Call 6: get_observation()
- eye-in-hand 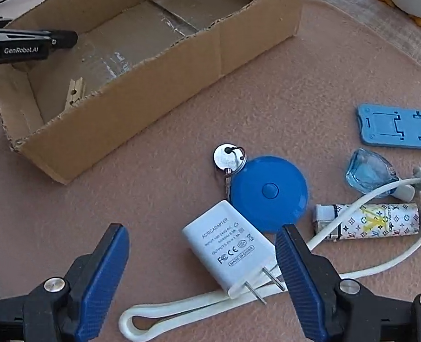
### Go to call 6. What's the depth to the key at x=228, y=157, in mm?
201

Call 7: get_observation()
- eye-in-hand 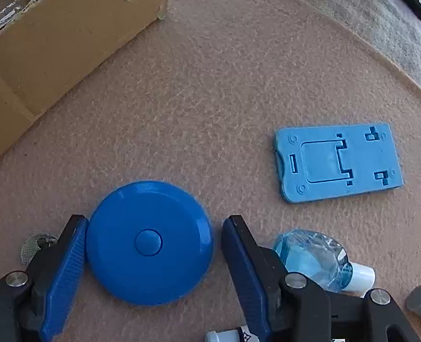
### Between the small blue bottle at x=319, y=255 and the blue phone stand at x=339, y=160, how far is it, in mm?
50

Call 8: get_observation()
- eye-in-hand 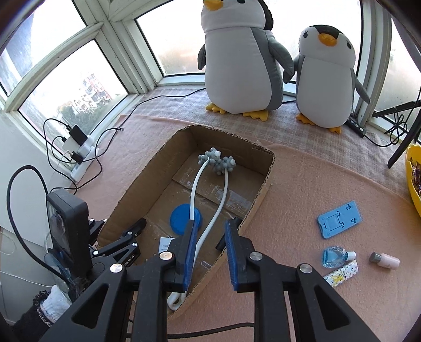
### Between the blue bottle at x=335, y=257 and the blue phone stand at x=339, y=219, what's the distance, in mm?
57

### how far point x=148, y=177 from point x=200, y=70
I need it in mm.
282

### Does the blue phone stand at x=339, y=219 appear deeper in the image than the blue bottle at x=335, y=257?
Yes.

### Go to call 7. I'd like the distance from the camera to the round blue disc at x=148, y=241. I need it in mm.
108

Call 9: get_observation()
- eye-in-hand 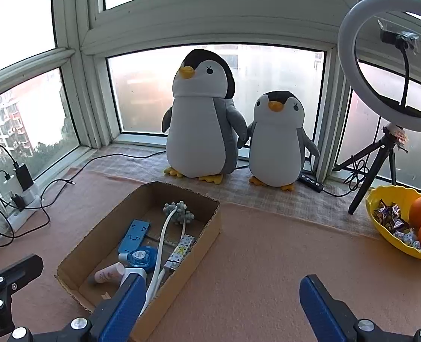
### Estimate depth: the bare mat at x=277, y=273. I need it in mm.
334

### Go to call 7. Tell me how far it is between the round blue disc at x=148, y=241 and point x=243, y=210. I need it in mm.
46

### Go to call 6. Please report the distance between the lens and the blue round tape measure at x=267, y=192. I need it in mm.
178

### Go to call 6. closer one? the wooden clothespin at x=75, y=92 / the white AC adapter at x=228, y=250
white AC adapter

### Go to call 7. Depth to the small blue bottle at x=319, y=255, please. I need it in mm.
120

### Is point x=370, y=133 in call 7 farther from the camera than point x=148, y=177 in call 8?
No.

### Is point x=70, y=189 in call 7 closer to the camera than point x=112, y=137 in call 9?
Yes.

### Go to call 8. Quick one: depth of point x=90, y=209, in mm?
327

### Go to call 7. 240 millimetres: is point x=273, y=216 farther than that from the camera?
No.

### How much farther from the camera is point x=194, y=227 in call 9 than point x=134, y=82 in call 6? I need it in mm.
260

